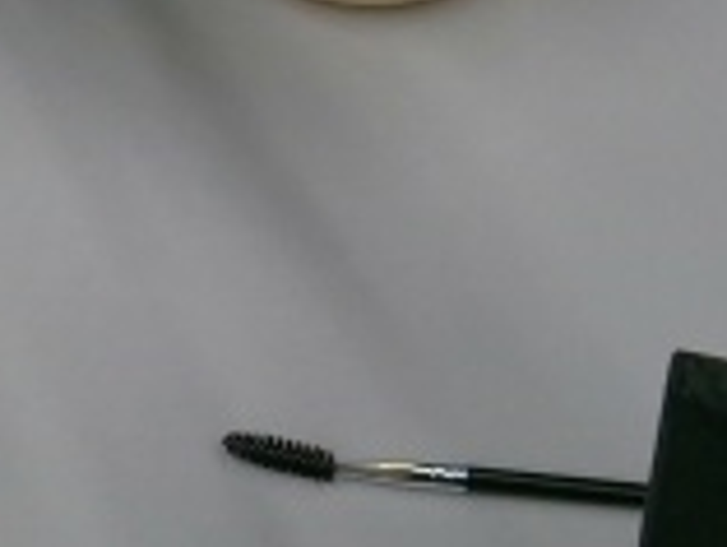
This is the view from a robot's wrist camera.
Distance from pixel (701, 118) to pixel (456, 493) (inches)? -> 5.6in
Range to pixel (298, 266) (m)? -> 0.260m
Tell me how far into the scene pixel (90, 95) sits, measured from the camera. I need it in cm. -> 28.4cm
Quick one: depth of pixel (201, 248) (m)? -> 0.259m
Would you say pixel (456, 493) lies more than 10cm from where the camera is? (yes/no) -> Yes
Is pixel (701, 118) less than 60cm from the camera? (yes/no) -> Yes
